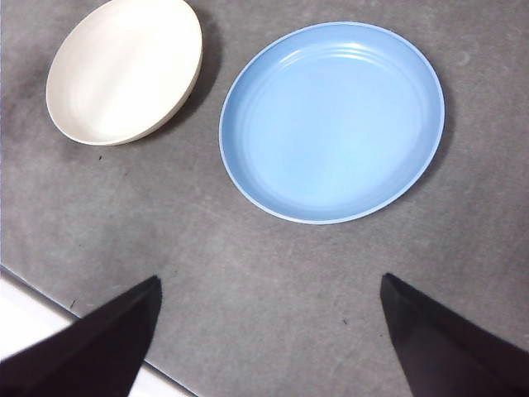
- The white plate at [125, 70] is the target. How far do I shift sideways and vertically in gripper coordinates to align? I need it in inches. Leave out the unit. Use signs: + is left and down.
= (6.8, -2.0)
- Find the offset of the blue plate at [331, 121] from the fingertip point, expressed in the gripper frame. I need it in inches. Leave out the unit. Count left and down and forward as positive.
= (-2.3, -0.4, 10.1)
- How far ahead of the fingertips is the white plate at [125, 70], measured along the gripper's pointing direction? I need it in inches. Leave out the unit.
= 14.4
